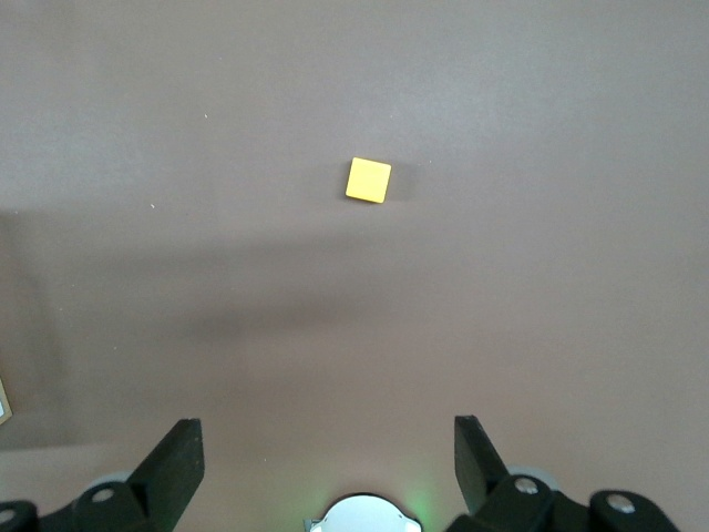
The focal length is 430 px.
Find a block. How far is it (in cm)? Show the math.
Location: (368, 182)
Opposite edges: (364, 200), (372, 161)
Size in pixels = √((372 - 364)² + (200 - 161)²) = 40 px
True size ≈ 5.1 cm
Distance = focal length · true size / size in pixels = 430 · 5.1 / 40 = 54.8 cm
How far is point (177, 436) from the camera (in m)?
0.131
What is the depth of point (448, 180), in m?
0.598
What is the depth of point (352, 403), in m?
0.680
